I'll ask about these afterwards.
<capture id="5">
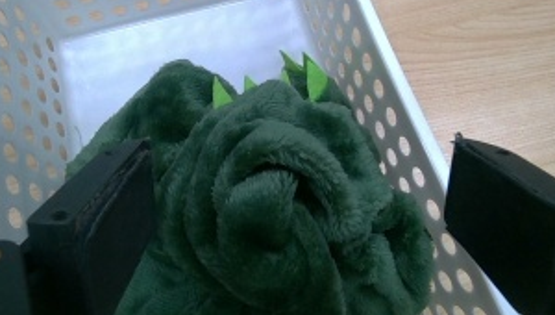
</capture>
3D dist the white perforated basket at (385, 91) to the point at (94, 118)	16.5 cm
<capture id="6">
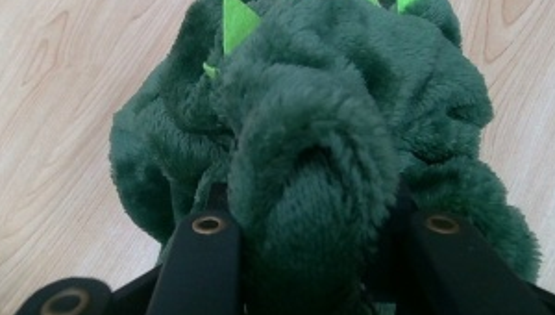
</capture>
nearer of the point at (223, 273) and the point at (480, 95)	The point at (223, 273)
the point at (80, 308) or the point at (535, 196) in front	The point at (80, 308)
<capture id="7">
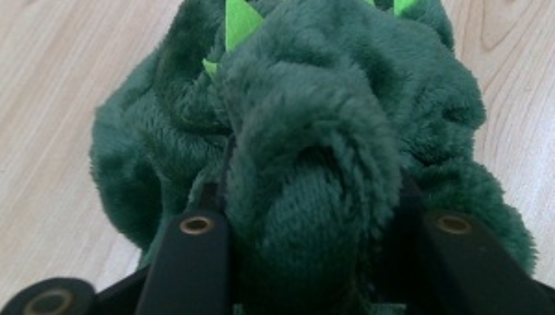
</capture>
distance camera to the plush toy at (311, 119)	7.3 cm
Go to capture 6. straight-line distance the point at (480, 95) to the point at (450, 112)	0.9 cm
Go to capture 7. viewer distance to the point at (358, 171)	7.4 cm
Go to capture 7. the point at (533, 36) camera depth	19.9 cm
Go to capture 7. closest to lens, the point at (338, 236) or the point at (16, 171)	The point at (338, 236)
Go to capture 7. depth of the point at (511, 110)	19.6 cm
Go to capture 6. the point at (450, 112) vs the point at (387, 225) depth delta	2.1 cm
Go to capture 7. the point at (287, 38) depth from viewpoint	8.4 cm
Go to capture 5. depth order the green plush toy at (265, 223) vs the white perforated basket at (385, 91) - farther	The white perforated basket
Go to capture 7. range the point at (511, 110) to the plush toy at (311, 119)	16.3 cm
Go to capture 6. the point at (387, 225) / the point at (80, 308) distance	5.5 cm
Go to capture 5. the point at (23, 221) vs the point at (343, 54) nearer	The point at (23, 221)
